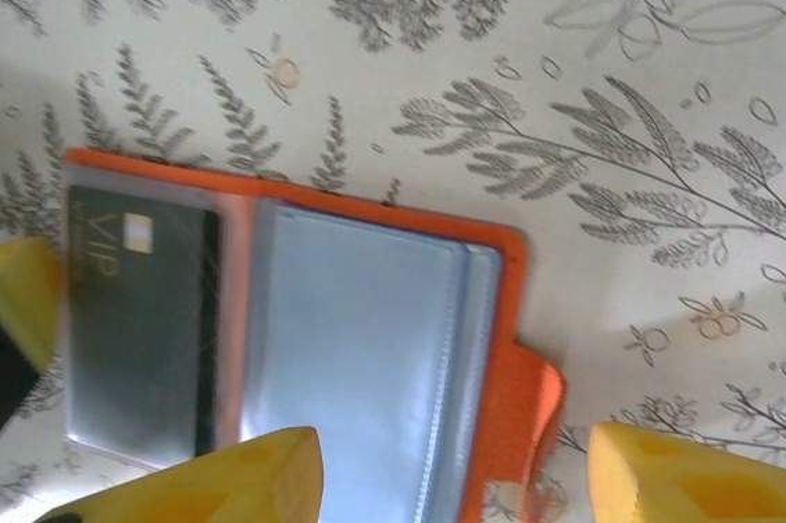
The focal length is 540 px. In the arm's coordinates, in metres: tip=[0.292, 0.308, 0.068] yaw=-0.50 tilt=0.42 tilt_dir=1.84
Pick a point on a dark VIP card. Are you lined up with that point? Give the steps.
Dark VIP card: at (143, 255)
Where the gripper would land: (509, 357)
Error right in the image ≈ -0.109 m
Error up in the image ≈ 0.025 m
Image right, in the arm's axes = (cos(yaw), sin(yaw)) = (cos(-0.50), sin(-0.50)) = (0.878, -0.479)
Image up, in the arm's axes = (-sin(yaw), cos(yaw)) = (0.479, 0.878)
Move = error right × image right + error up × image up = -0.109 × (0.878, -0.479) + 0.025 × (0.479, 0.878) = (-0.084, 0.074) m
Target = tip + move = (0.292, 0.308) + (-0.084, 0.074) = (0.208, 0.382) m
Distance to move = √((-0.084)² + 0.074²) = 0.112 m
Lined up (within 0.02 m)? 0.112 ≥ 0.02, so no
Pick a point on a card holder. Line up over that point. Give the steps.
Card holder: at (510, 404)
Where the gripper would land: (509, 357)
Error right in the image ≈ 0.000 m
Error up in the image ≈ -0.013 m
Image right, in the arm's axes = (cos(yaw), sin(yaw)) = (cos(-0.50), sin(-0.50)) = (0.878, -0.479)
Image up, in the arm's axes = (-sin(yaw), cos(yaw)) = (0.479, 0.878)
Move = error right × image right + error up × image up = 0.000 × (0.878, -0.479) + (-0.013) × (0.479, 0.878) = (-0.006, -0.011) m
Target = tip + move = (0.292, 0.308) + (-0.006, -0.011) = (0.286, 0.297) m
Distance to move = √((-0.006)² + (-0.011)²) = 0.013 m
Lined up to begin with (within 0.02 m)? 0.013 < 0.02, so yes
